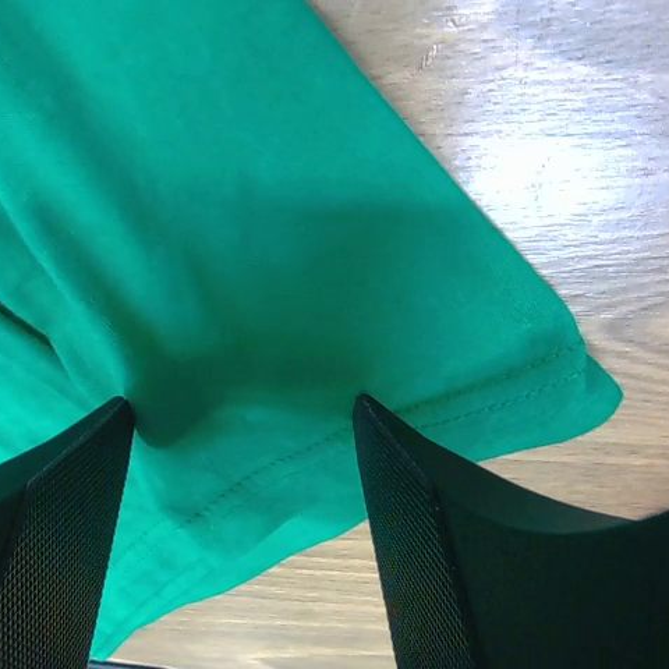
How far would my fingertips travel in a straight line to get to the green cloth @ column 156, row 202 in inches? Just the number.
2.3
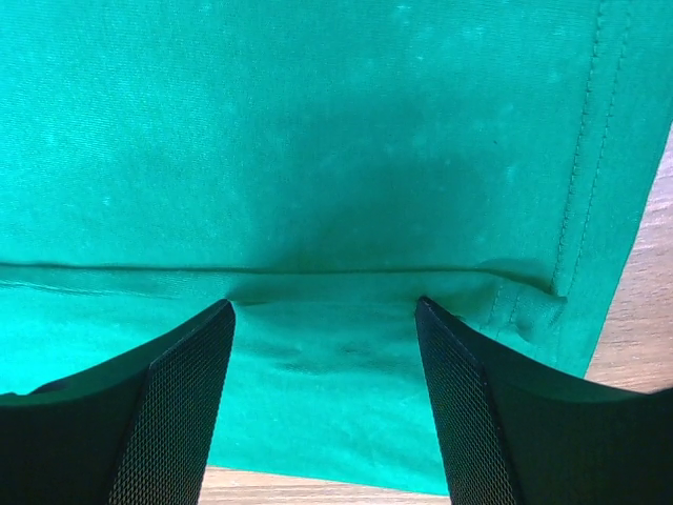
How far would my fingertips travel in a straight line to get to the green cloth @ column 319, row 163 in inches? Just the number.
2.1
